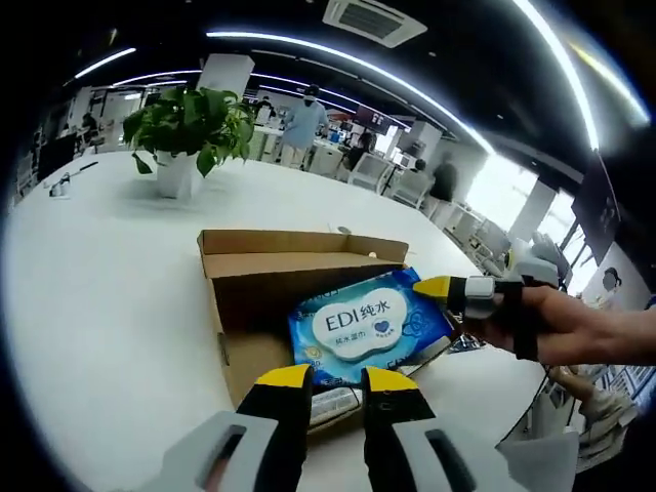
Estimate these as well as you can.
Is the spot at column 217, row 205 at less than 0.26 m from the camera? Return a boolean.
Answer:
false
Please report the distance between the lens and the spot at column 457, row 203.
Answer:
Roughly 3.83 m from the viewpoint.
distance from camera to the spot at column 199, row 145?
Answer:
Approximately 0.34 m.
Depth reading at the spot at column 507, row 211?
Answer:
It's 3.35 m away.
